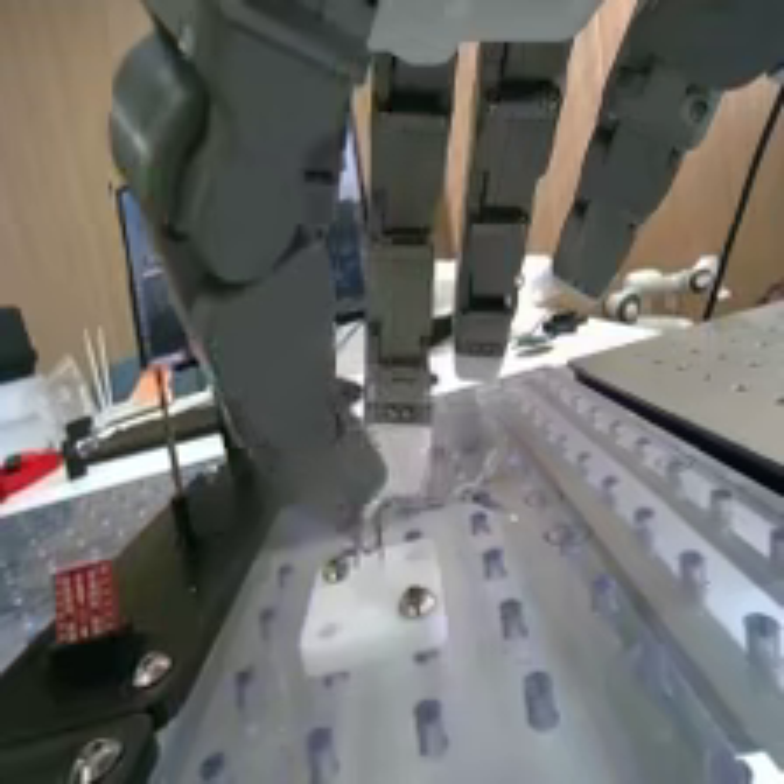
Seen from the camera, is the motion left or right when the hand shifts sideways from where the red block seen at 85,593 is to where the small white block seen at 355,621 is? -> right
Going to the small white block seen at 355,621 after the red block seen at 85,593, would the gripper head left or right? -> right
